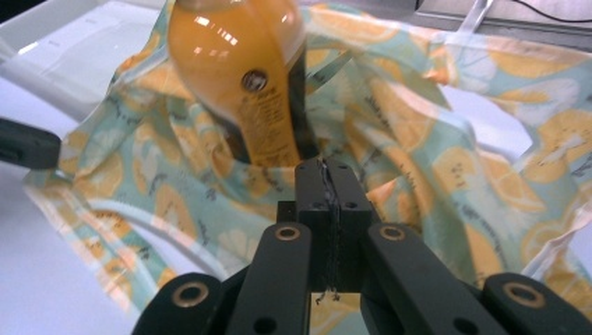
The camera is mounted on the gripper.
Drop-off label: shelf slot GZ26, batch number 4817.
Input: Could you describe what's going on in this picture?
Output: A black gripper reaches in from the bottom of the view toward a rumpled cloth printed with orange fruit slices on a pale blue-green background. A bottle with orange and dark areas sits on the cloth, and some white objects lie around and partly under it. The surface below looks white.
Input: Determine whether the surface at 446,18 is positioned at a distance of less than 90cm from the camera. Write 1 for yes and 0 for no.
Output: 0
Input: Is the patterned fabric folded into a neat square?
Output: No, it's crumpled.
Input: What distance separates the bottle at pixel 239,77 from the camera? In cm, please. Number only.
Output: 11.7
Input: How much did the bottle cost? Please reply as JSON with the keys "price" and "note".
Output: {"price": null, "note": "The photo doesn't show what the bottle cost, so I can't tell."}
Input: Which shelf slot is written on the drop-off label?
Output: The shelf slot on the label is GZ26.
